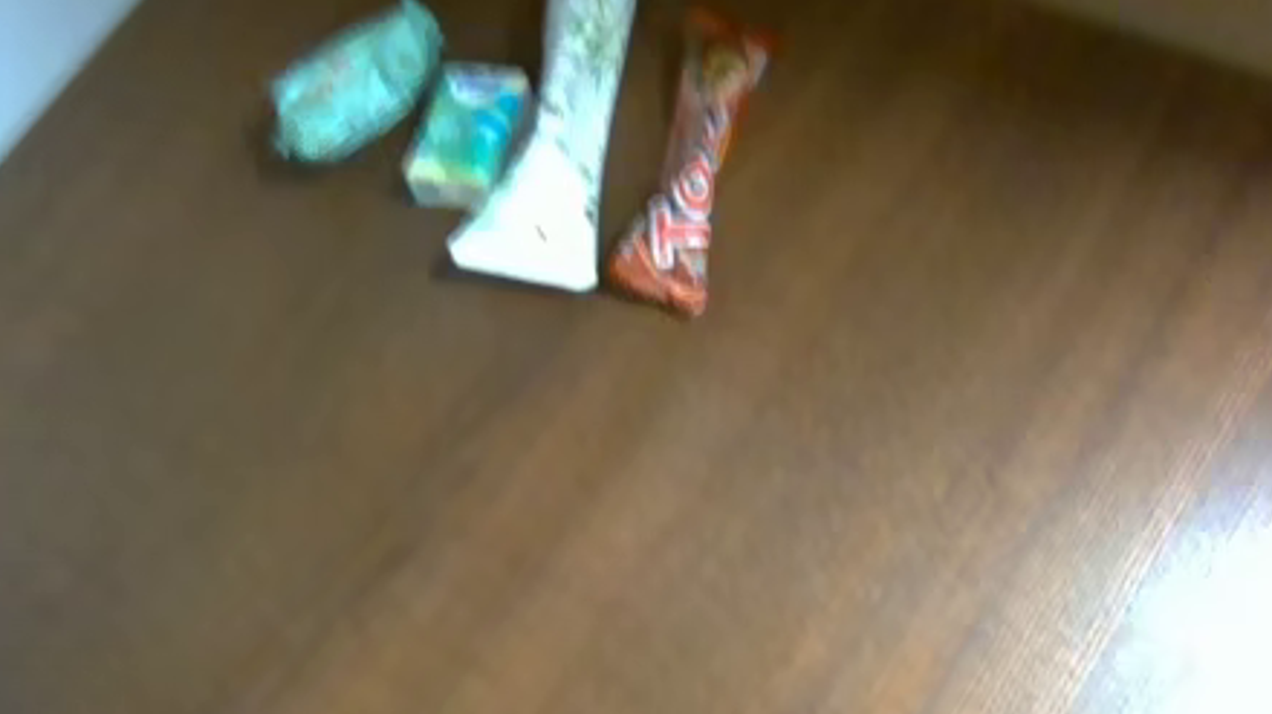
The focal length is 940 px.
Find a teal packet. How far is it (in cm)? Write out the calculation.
Position in the image: (348, 91)
Opposite edges: (274, 141), (438, 32)
Span in pixels = √((438 − 274)² + (141 − 32)²) = 197 px
Physical span ≈ 11.3 cm
Depth = focal length × physical span ÷ span in pixels = 940 × 11.3 ÷ 197 = 53.9 cm
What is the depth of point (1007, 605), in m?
0.41
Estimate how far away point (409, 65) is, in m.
0.53
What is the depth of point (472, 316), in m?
0.51
